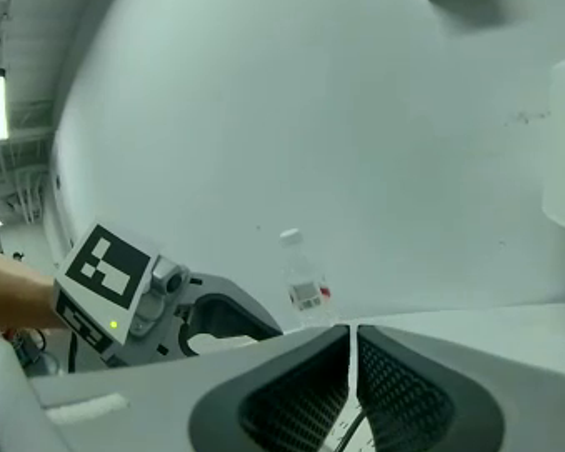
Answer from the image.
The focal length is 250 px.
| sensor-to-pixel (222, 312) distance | 0.272 metres |
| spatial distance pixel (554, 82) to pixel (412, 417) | 0.314 metres |
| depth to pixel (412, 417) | 0.059 metres |
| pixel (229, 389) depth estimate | 0.062 metres |
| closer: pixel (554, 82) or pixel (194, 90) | Pixel (554, 82) |
